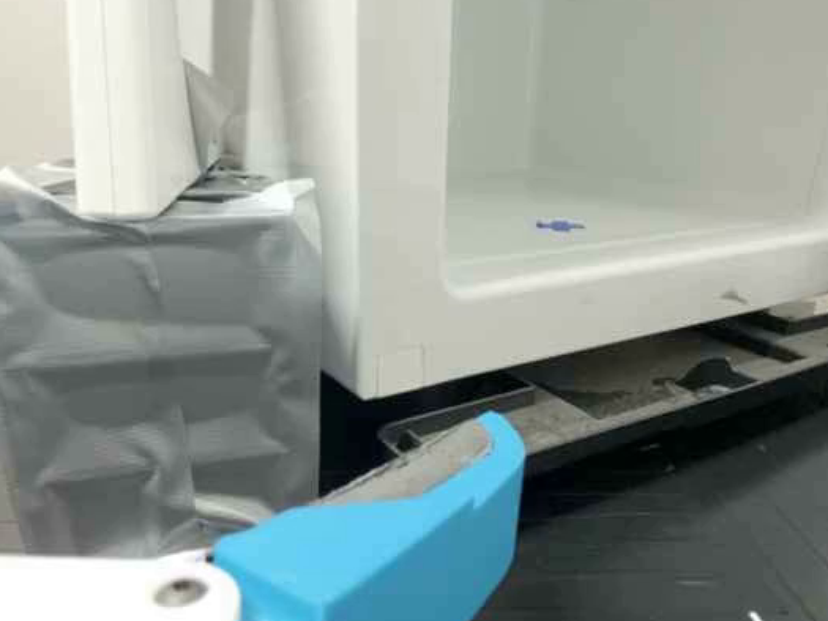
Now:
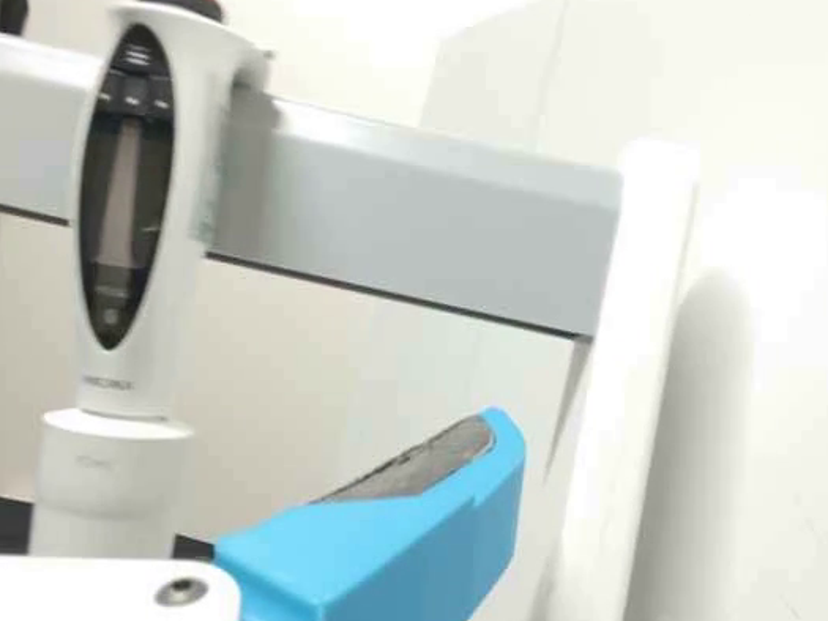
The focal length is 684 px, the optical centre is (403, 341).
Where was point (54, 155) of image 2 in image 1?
out of view
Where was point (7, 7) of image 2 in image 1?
out of view
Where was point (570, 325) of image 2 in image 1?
out of view
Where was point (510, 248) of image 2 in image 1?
out of view
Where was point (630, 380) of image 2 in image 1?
out of view
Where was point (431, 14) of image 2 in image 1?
out of view
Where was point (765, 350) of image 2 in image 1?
out of view
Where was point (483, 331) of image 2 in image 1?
out of view
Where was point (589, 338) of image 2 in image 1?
out of view
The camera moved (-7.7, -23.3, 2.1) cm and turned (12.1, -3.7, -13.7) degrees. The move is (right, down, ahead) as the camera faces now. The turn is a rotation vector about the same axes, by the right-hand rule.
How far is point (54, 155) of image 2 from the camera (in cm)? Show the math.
Match in image 1: out of view, so can't triangulate
Estimated depth: about 20.3 cm
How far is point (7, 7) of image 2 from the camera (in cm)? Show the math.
Match in image 1: out of view, so can't triangulate
Estimated depth: about 85.8 cm
